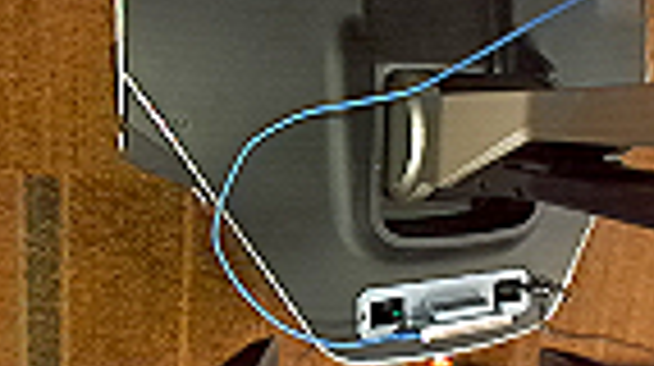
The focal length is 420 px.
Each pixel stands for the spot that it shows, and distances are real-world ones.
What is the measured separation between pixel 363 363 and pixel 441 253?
0.474 feet

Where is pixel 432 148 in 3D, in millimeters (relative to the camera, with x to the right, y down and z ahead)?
(87, -28, 342)

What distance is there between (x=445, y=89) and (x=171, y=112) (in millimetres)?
242

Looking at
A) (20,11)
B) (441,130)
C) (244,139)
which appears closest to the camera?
(441,130)

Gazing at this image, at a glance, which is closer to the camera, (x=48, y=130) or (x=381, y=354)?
(x=381, y=354)

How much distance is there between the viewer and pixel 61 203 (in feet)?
2.08

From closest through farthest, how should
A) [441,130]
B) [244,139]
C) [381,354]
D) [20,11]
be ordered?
[441,130], [244,139], [381,354], [20,11]

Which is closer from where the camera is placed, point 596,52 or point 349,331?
point 349,331

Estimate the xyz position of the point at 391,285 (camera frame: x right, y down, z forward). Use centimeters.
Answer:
(6.9, 11.1, 44.7)

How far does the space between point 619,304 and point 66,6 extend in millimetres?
1312

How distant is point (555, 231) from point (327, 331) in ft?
1.03

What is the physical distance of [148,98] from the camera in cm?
36.9

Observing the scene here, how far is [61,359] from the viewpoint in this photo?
667mm

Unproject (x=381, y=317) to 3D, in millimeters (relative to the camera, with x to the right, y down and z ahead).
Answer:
(59, 145, 445)

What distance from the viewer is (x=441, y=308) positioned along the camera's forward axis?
451 millimetres

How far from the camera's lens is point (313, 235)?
41.6cm

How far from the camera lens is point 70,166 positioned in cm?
63.1

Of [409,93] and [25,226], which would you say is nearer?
[409,93]

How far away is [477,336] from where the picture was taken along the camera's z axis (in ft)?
1.60

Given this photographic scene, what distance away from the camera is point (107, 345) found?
68.3 centimetres

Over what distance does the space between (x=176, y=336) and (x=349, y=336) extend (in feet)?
1.32

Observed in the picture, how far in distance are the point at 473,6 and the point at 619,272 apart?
877 mm

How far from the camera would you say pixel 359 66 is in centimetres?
41.2
